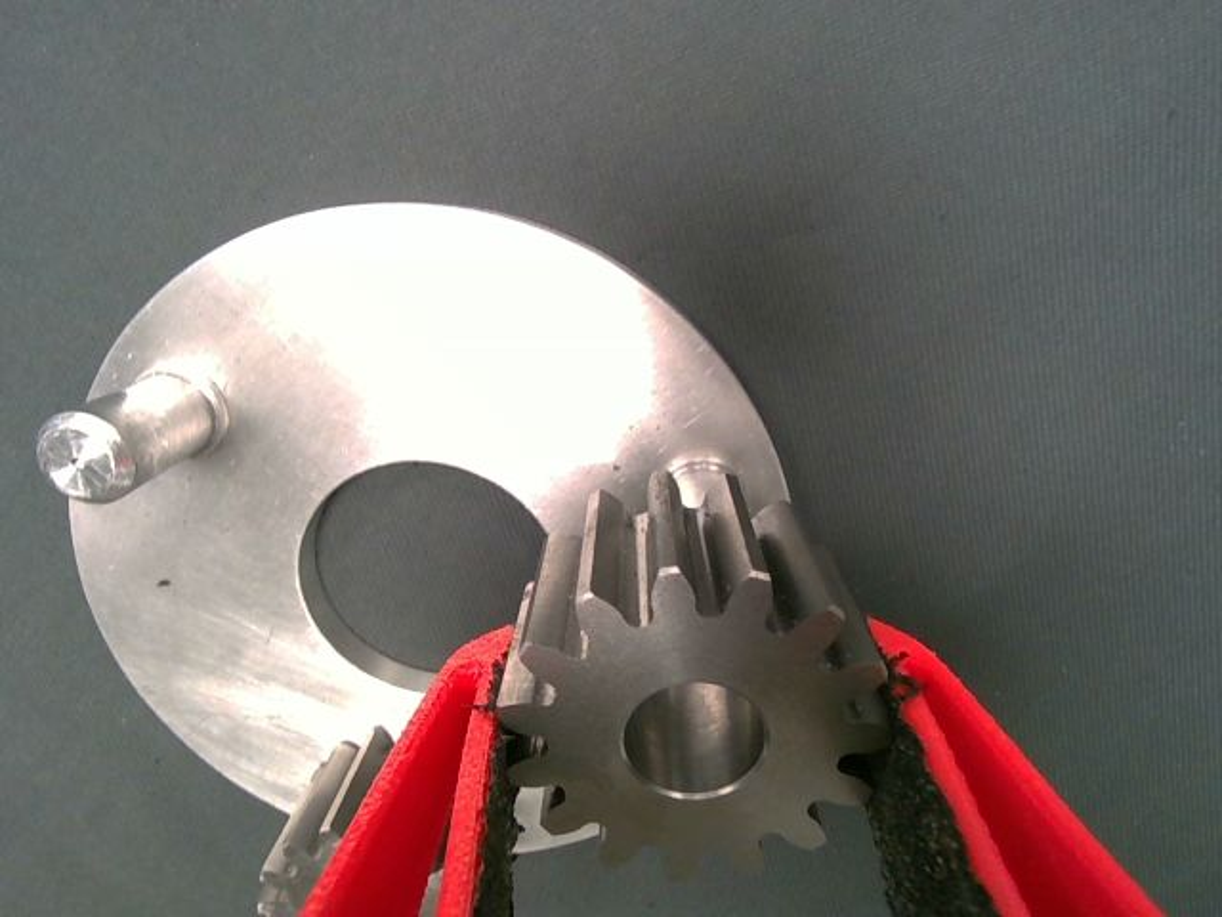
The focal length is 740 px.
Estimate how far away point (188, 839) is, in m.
0.164
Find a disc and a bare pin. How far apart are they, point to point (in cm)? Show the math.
Disc: pixel (382, 365), depth ≈ 11.8 cm
Bare pin: pixel (125, 436), depth ≈ 10.1 cm
Offset in the image plane ≈ 3.3 cm
Depth offset = 11.8 - 10.1 = 1.7 cm
Total distance = sqrt(offset in the image plane^2 + depth offset^2) = sqrt(3.3^2 + 1.7^2) = 3.7 cm
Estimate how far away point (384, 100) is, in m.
0.111
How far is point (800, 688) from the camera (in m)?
0.074
